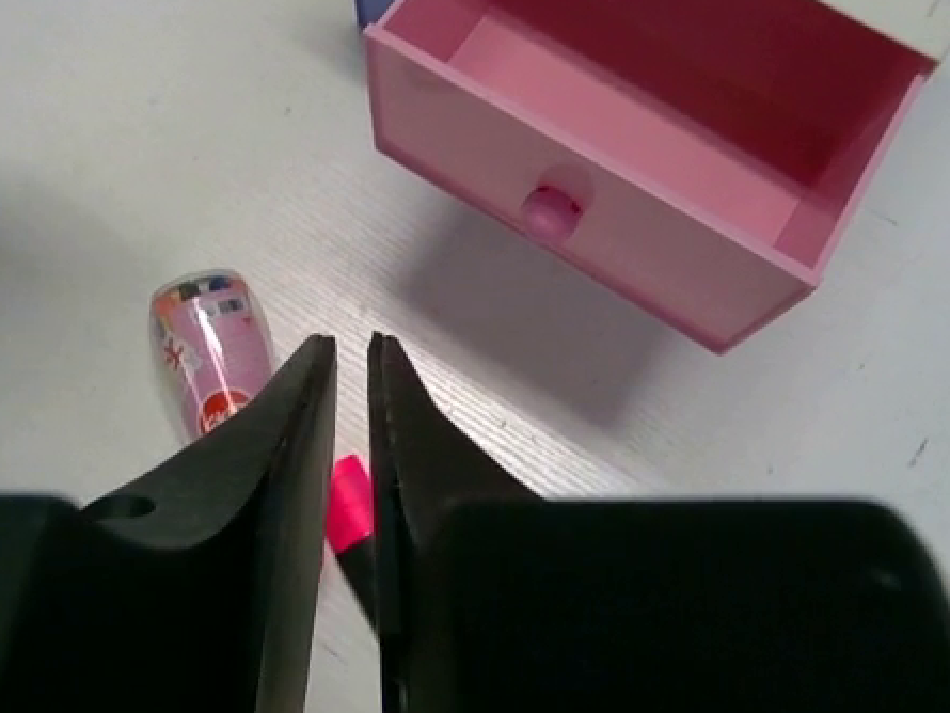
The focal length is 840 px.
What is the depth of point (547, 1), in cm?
34.2
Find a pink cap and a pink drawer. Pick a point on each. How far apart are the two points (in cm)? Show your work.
Pink cap: pixel (351, 485), depth ≈ 34.4 cm
Pink drawer: pixel (588, 73), depth ≈ 33.1 cm
Difference in the image plane ≈ 19.2 cm
Depth difference = 34.4 - 33.1 = 1.3 cm
Total distance = √(difference in the image plane² + depth difference²) = √(19.2² + 1.3²) = 19.2 cm
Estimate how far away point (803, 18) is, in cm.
27.6
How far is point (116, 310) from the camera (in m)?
0.388
